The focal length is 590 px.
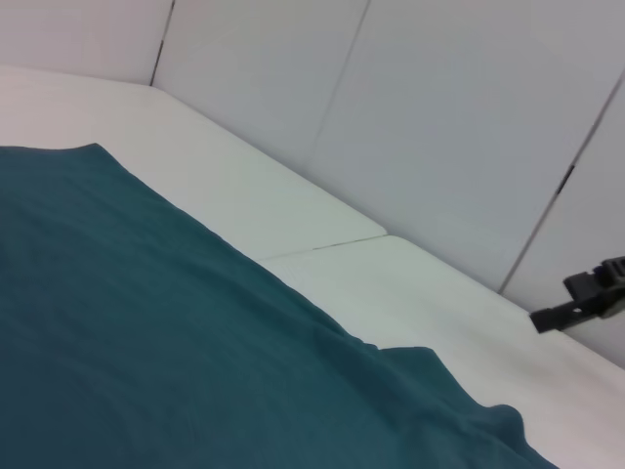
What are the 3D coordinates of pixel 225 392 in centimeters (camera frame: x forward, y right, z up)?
(41.8, -5.6, -10.7)

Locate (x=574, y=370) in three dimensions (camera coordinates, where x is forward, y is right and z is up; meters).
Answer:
(0.700, 0.313, -0.154)

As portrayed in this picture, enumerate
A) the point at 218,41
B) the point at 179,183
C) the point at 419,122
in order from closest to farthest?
the point at 179,183 → the point at 419,122 → the point at 218,41

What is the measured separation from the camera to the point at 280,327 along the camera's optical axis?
1.711 ft

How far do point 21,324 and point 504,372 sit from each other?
1.517 ft

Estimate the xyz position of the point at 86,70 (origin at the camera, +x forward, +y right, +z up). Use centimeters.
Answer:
(103.6, -37.8, 29.1)

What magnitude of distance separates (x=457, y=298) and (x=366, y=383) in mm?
322

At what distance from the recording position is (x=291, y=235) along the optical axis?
74.5 centimetres

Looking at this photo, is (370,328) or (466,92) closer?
(370,328)

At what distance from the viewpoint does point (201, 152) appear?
90.7 cm

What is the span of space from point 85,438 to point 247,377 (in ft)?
0.434

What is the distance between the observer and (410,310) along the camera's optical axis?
0.680 m

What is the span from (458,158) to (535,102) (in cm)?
12.7

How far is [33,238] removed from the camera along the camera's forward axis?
503 mm

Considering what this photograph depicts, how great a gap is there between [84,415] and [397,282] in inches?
18.13

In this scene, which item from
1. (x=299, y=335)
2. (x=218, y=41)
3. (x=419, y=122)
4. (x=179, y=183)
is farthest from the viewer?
(x=218, y=41)

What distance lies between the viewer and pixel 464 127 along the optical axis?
0.865m

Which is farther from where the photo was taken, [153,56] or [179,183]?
[153,56]

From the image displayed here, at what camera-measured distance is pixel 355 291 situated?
66.9 cm

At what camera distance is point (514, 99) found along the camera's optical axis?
824 millimetres

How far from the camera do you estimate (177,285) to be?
1.709 ft

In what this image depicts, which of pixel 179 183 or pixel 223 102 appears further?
pixel 223 102

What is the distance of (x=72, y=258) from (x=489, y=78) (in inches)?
24.15
